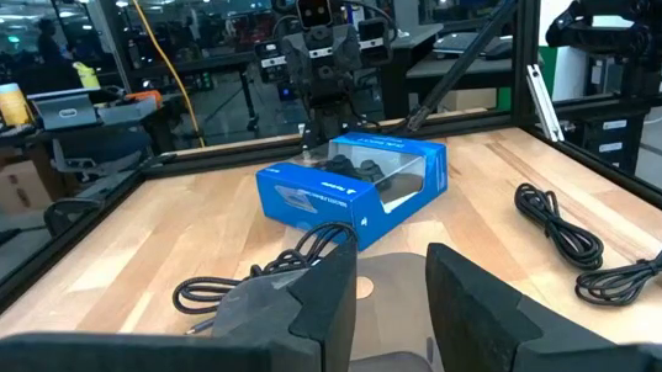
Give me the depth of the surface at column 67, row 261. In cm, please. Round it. Approx. 52cm.
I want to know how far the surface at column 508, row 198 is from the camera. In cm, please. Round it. Approx. 49cm.
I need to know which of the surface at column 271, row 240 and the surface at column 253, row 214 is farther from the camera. The surface at column 253, row 214.
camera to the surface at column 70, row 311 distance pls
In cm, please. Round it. Approx. 42cm.
